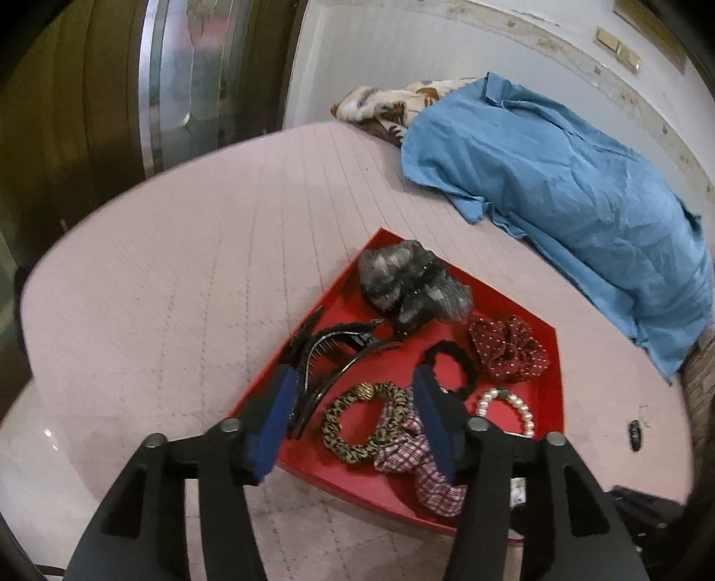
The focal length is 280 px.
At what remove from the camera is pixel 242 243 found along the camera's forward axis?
26.3cm

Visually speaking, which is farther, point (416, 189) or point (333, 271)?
point (416, 189)

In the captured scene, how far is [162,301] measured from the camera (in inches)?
7.57

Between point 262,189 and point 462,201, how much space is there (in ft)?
1.096

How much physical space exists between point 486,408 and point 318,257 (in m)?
0.212

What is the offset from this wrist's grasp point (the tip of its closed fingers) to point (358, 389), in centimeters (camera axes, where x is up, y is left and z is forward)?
(-2.5, -0.2, 4.8)

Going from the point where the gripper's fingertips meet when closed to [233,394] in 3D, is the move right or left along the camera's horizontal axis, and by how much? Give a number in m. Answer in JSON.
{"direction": "left", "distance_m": 0.080}

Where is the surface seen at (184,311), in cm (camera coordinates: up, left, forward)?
(-0.8, 13.9, 19.3)

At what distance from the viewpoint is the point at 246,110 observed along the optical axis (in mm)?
720

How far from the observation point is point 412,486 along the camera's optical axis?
0.147 meters

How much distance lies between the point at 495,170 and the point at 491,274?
0.801 feet

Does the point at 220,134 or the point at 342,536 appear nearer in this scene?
the point at 342,536

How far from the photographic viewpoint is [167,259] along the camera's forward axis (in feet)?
0.733

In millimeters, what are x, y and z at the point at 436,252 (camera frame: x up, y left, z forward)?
(62, -104, 339)

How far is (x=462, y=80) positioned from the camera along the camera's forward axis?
21.61 inches

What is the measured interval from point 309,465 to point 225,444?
98 mm

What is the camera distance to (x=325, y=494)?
0.135m

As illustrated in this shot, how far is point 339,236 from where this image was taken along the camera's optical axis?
311 mm

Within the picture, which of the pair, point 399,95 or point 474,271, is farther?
point 399,95

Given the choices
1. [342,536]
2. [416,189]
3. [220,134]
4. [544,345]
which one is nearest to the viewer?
[342,536]

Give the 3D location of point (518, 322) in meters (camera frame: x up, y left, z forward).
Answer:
(-0.021, -0.157, 0.232)

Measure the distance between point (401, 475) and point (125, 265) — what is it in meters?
0.310

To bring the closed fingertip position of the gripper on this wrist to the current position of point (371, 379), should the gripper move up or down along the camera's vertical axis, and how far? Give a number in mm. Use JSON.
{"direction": "down", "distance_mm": 23}

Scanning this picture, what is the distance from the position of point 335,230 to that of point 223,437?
0.912ft

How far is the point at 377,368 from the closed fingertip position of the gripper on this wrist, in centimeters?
7.7

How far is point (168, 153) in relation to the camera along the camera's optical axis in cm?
57.4

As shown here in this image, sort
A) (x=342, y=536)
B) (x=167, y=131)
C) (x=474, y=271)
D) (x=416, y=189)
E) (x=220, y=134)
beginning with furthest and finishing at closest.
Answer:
(x=220, y=134), (x=167, y=131), (x=416, y=189), (x=474, y=271), (x=342, y=536)
